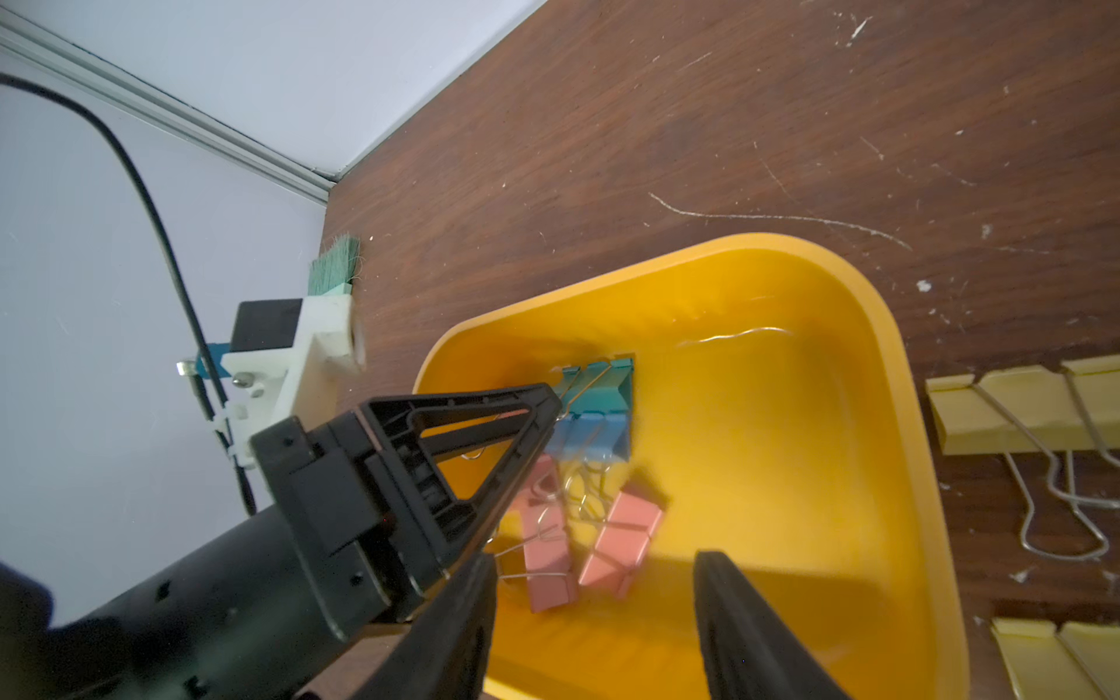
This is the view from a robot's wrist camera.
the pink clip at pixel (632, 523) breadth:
0.025m
